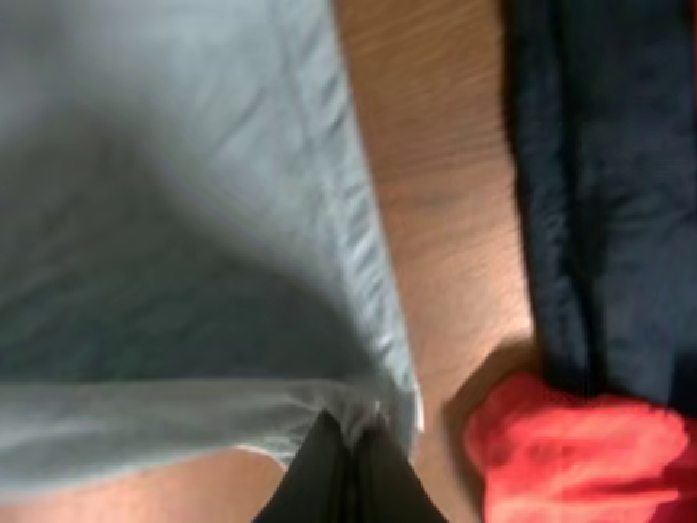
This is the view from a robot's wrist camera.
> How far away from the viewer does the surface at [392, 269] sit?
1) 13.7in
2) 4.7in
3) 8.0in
3
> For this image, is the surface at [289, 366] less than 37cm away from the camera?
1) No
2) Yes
2
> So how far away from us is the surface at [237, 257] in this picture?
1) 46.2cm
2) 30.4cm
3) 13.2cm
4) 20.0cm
4
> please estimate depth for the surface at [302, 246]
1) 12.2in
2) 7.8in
2
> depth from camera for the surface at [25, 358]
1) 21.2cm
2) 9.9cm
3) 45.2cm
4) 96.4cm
1
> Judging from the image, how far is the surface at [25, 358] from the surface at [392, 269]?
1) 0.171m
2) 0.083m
1
